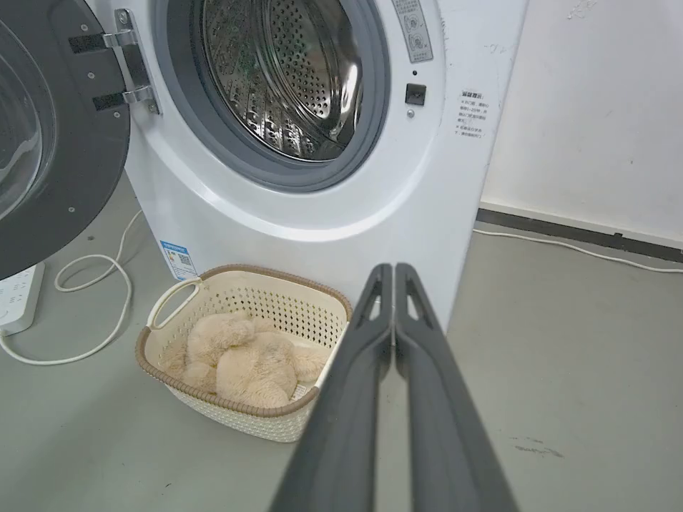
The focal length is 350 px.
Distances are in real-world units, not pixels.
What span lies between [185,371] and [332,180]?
37.8 cm

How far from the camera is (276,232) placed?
0.60 metres

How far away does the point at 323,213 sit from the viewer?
0.55m

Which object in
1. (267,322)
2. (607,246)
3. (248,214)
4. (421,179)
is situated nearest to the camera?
(421,179)

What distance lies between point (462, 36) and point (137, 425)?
0.72 m

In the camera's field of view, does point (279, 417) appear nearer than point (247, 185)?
Yes

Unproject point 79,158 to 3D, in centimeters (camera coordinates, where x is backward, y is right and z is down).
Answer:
(-52.1, -36.2, -13.6)

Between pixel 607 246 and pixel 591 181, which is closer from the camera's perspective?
pixel 591 181

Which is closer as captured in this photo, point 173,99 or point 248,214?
point 173,99

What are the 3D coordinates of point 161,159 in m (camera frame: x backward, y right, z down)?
(-0.606, -0.292, -0.158)

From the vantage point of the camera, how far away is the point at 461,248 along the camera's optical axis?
0.46 metres

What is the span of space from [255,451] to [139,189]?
0.50m

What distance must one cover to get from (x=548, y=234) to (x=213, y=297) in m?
0.89

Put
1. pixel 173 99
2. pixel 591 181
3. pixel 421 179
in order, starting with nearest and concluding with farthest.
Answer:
pixel 421 179, pixel 173 99, pixel 591 181

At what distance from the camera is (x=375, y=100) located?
41.2 cm

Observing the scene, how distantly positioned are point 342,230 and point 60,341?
2.097ft

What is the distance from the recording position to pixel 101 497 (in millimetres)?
529

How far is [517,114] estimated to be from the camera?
80.8 centimetres

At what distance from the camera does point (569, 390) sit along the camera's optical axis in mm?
606

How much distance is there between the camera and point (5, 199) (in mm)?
500

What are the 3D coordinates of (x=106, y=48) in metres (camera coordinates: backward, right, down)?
(-0.486, -0.309, -0.274)

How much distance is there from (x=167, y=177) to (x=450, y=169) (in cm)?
47.6

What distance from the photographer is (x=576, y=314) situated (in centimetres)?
73.9
